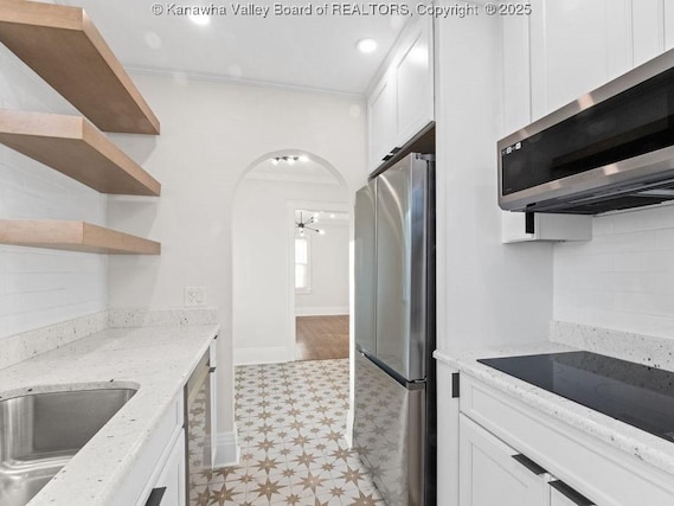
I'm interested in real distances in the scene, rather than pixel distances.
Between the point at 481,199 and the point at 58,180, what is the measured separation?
1.90 m

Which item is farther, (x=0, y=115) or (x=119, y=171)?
(x=119, y=171)

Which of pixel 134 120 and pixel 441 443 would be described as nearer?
pixel 441 443

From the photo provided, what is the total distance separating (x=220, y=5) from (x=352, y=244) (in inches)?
60.9

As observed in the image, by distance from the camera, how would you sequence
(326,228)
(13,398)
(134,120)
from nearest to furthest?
(13,398) < (134,120) < (326,228)

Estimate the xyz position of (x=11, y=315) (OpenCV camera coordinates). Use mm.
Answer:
(-1183, 228, 1345)

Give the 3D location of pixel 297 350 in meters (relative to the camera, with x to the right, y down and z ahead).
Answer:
(-0.56, 1.39, 5.25)

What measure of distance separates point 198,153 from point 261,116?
48 centimetres

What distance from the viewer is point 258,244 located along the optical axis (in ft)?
15.6

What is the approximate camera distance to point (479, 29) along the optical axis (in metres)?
1.62

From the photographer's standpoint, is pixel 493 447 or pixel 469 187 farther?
pixel 469 187

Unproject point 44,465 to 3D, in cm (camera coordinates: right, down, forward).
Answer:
(-81, 58, 102)

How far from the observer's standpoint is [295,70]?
2278 millimetres

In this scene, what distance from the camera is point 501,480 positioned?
1177 millimetres

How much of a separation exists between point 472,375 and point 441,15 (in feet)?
4.93

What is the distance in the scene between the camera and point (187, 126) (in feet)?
7.64

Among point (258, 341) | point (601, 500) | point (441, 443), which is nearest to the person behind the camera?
point (601, 500)

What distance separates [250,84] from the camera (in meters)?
2.42

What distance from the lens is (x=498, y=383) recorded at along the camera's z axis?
1157 millimetres

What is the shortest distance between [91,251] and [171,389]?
1.16 m

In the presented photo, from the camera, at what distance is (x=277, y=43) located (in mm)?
2006

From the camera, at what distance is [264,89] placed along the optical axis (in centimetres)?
245

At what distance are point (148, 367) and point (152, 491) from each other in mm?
457
